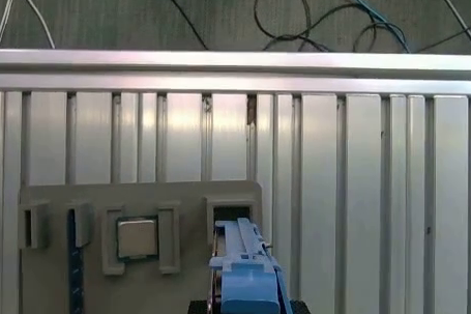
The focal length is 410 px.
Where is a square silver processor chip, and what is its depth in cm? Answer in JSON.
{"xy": [139, 231], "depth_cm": 34.4}
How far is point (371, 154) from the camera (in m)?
0.367
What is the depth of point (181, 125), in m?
0.365
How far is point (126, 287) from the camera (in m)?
0.352
